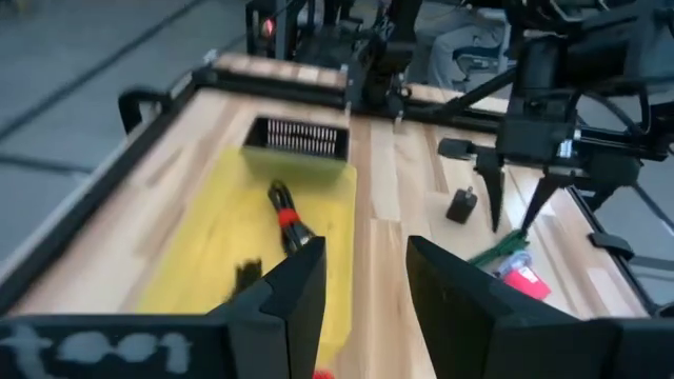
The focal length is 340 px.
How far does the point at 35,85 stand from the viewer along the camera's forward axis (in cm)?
215.0

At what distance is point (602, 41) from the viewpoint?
0.29 m

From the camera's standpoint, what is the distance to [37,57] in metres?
2.43

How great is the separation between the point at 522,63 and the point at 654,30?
0.10 m

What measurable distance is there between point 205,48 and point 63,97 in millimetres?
1187

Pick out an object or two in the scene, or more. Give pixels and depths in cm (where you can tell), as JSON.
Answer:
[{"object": "small black cube", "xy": [461, 205], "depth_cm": 49.4}, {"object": "black-and-red cable", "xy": [290, 215]}]

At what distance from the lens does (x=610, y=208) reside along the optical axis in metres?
2.00

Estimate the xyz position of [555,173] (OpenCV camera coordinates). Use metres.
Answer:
(0.214, -0.020, 0.334)

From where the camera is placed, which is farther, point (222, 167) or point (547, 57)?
point (222, 167)

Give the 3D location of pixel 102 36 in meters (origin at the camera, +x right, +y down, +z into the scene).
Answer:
(-1.996, -1.322, 2.843)

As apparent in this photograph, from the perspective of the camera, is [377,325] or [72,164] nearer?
[377,325]

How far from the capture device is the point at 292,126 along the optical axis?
22.17 inches

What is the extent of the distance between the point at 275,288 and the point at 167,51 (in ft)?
10.82

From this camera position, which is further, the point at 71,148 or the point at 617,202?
the point at 617,202

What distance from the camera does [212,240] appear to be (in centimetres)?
42.9

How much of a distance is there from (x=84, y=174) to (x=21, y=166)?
0.947 feet

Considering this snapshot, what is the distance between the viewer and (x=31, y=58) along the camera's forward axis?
7.899ft

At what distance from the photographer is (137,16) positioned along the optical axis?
10.789 feet
